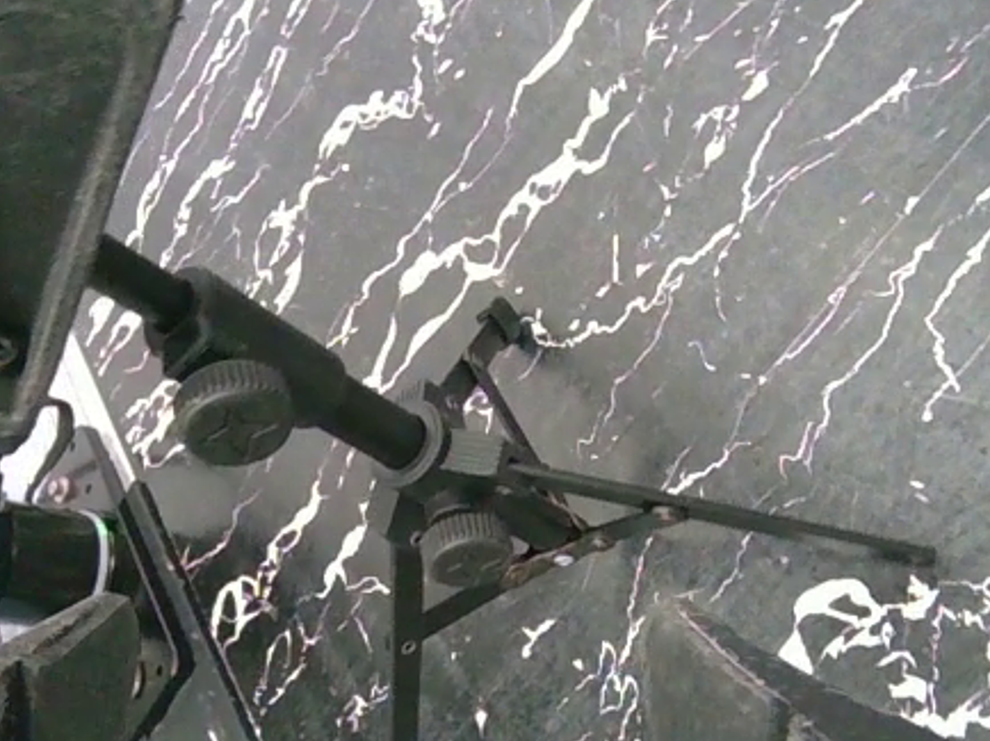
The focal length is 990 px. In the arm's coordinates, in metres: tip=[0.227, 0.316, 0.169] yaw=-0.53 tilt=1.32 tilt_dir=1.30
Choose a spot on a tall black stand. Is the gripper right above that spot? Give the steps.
Tall black stand: pixel (484, 525)
Spot straight below the gripper: (819, 707)
Offset right in the picture ≈ -0.038 m
Offset up in the picture ≈ 0.038 m
Picture right, in the arm's axes = (cos(yaw), sin(yaw)) = (cos(-0.53), sin(-0.53)) = (0.863, -0.506)
Picture up, in the arm's axes = (-sin(yaw), cos(yaw)) = (0.506, 0.863)
Move = offset right · picture right + offset up · picture up = -0.038 · (0.863, -0.506) + 0.038 · (0.506, 0.863) = (-0.014, 0.052) m
Target = tip + move = (0.227, 0.316) + (-0.014, 0.052) = (0.213, 0.368) m
Distance to move = √((-0.014)² + 0.052²) = 0.054 m
Lined up (within 0.02 m)? 0.054 ≥ 0.02, so no
